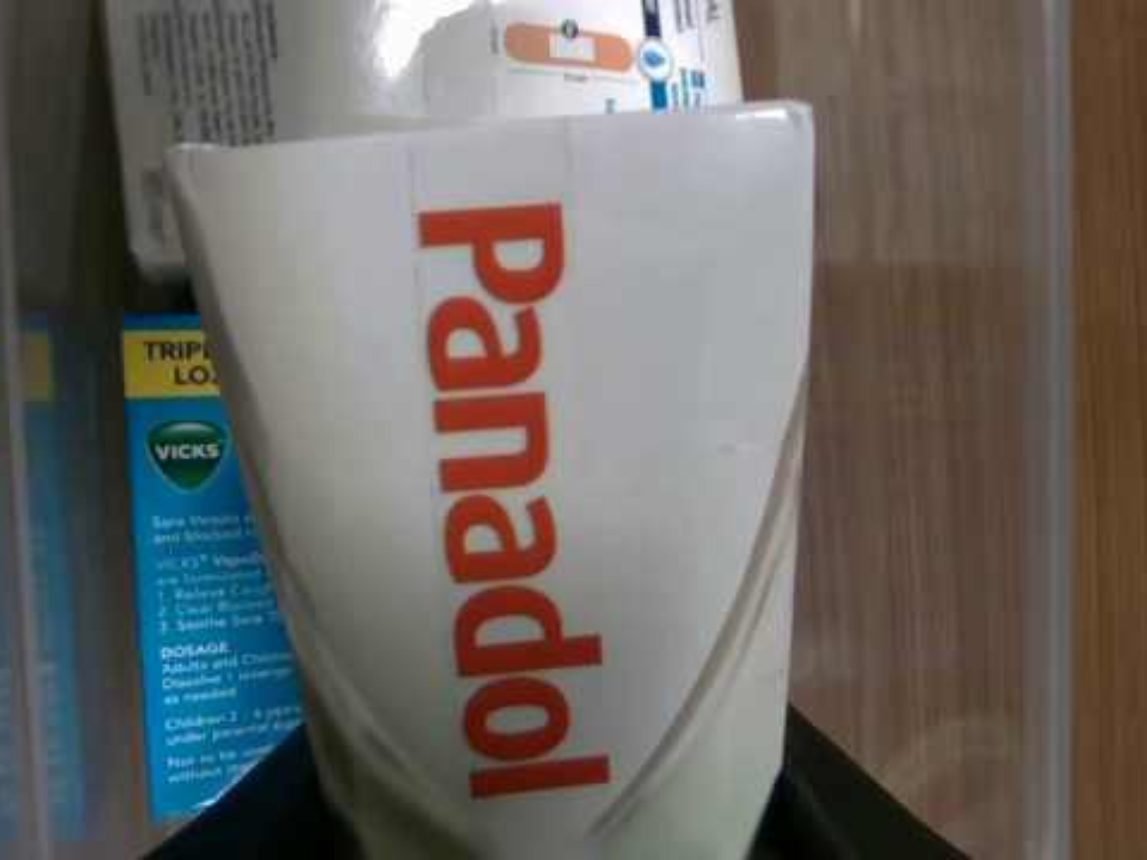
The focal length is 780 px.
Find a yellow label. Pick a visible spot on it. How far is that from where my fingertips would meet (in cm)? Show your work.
Where the fingertips would meet: at (574, 711), depth ≈ 9.5 cm
Yellow label: at (166, 357), depth ≈ 11.9 cm
Ahead = object depth - fingertip depth = 11.9 - 9.5 = 2.4 cm
Right of the fingertips ≈ -6.3 cm
Down from the fingertips ≈ -4.6 cm
Straight-line distance = √(ahead² + right² + down²) = √(2.4² + (-6.3)² + (-4.6)²) = 8.2 cm
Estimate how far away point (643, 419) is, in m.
0.063
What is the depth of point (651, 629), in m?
0.066
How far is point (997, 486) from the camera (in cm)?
24.0
